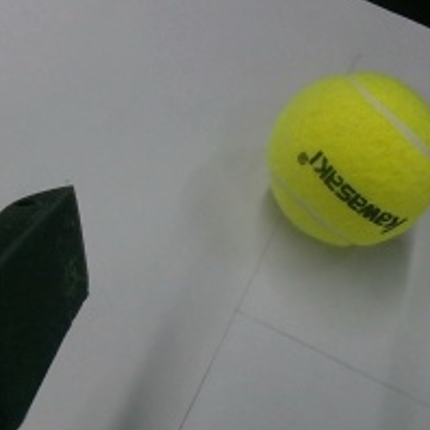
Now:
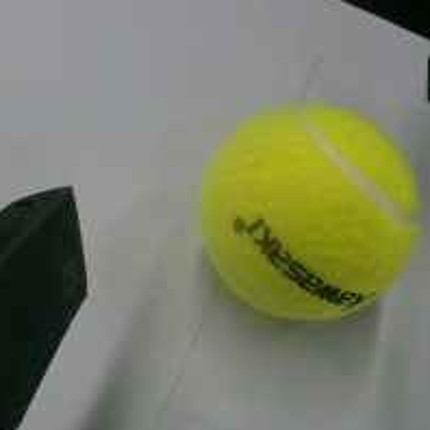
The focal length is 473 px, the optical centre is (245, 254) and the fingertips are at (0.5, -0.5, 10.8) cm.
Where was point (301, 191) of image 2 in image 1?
[351, 130]
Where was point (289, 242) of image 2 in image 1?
[342, 168]
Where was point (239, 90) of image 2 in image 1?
[292, 76]
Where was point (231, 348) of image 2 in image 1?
[288, 270]
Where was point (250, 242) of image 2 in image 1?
[311, 171]
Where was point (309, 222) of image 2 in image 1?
[357, 153]
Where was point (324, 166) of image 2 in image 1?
[370, 111]
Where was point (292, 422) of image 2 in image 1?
[337, 328]
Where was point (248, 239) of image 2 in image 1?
[309, 169]
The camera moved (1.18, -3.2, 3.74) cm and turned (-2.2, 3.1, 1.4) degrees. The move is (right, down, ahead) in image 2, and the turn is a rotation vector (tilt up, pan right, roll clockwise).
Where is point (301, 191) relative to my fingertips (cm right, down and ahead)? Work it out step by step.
Match in image 1: (351, 130)
Lens distortion: small
With the camera's turn undone = (351, 130) rotated by (2.2, -3.1, -1.4) degrees = (322, 110)
Shift in y = 110 − 191 = -81 px
Pixels from centre = 110 − 254 = -144 px
Depth = (focal length × move down − pixels from centre × move ahead) ÷ shift = (473 × (-3.2) − (-144) × 3.74) ÷ (-81) = (-1513.6 − (-538.56)) ÷ (-81) = -975.04 ÷ (-81) = 12.0 cm
Right of the camera = (x − centre x) × depth ÷ focal length = (301 − 245) × 12.0 ÷ 473 = 1.4 cm
Down from the camera = (y − centre y) × depth ÷ focal length = (191 − 254) × 12.0 ÷ 473 = -1.6 cm
From the fingertips = (right, down, depth) − fingertips = (1.4, -1.6, 12.0) − (0.5, -0.5, 10.8) = (0.9, -1.1, 1.2) cm
Between the fingers? no
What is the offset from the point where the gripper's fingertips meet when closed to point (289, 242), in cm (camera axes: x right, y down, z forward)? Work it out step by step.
Match in image 1: (342, 168)
Lens distortion: small
With the camera's turn undone = (342, 168) rotated by (2.2, -3.1, -1.4) degrees = (314, 148)
Shift in y = 148 − 242 = -94 px
Pixels from centre = 148 − 254 = -106 px
Depth = (focal length × move down − pixels from centre × move ahead) ÷ shift = (473 × (-3.2) − (-106) × 3.74) ÷ (-94) = (-1513.6 − (-396.44)) ÷ (-94) = -1117.16 ÷ (-94) = 11.9 cm
Right of the camera = (x − centre x) × depth ÷ focal length = (289 − 245) × 11.9 ÷ 473 = 1.1 cm
Down from the camera = (y − centre y) × depth ÷ focal length = (242 − 254) × 11.9 ÷ 473 = -0.3 cm
From the fingertips = (right, down, depth) − fingertips = (1.1, -0.3, 11.9) − (0.5, -0.5, 10.8) = (0.6, 0.2, 1.1) cm
Between the fingers? maybe
